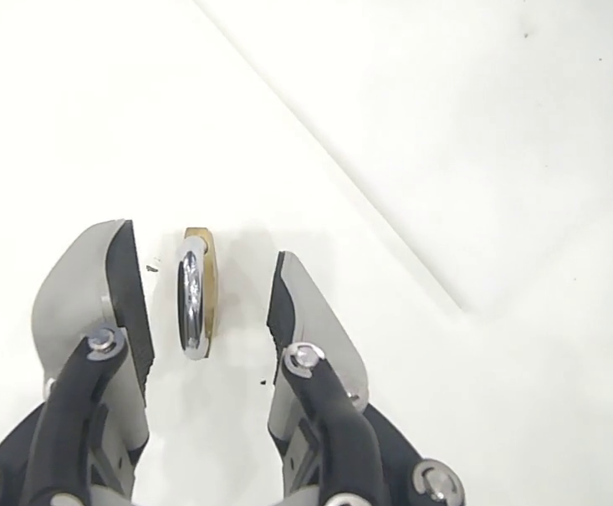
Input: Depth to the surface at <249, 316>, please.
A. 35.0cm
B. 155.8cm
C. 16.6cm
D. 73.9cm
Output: C
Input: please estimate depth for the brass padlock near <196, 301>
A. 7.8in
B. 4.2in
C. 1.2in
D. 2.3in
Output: B
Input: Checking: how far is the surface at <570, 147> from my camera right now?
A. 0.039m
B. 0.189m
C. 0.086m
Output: B
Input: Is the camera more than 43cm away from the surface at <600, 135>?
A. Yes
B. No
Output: B
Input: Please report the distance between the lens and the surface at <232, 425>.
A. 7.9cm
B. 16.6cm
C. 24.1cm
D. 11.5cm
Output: B
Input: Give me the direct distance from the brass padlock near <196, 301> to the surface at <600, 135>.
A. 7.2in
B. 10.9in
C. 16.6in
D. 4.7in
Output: A
